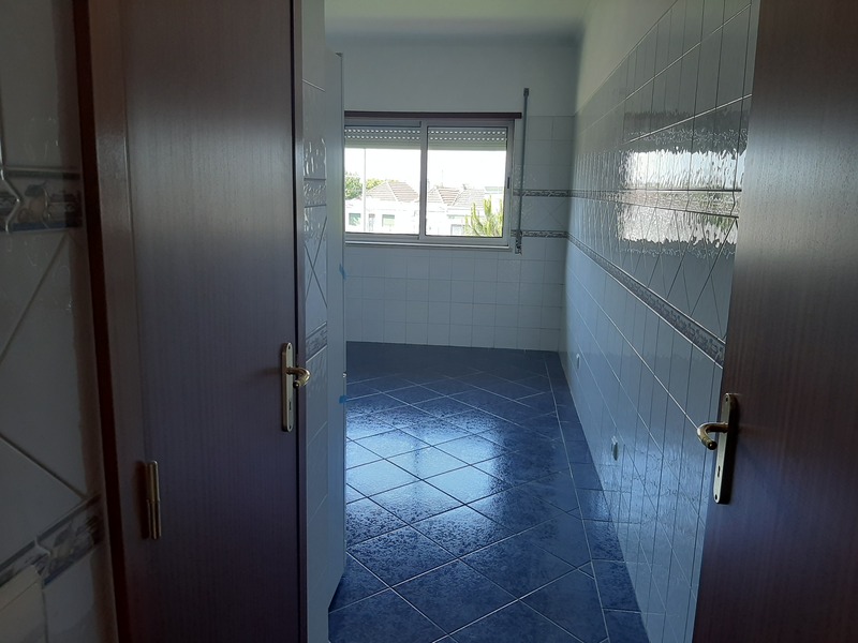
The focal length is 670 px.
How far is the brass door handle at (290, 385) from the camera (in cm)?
135.9
